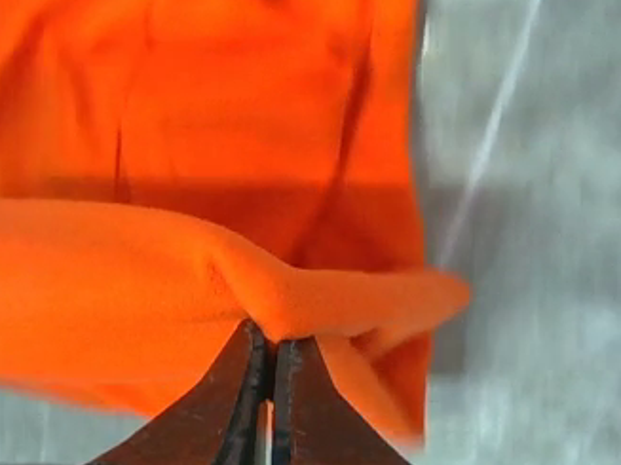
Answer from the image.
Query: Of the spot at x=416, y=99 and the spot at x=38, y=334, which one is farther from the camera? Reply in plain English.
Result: Out of the spot at x=38, y=334 and the spot at x=416, y=99, the one further from the camera is the spot at x=416, y=99.
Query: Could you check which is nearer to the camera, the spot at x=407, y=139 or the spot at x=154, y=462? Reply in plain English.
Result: Comparing how far the spot at x=407, y=139 and the spot at x=154, y=462 are from the camera, the nearer is the spot at x=154, y=462.
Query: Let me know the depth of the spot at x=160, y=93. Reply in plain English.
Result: Relative to the camera, the spot at x=160, y=93 sits at a depth of 0.299 meters.
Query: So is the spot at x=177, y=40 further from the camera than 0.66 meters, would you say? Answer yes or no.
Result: No.
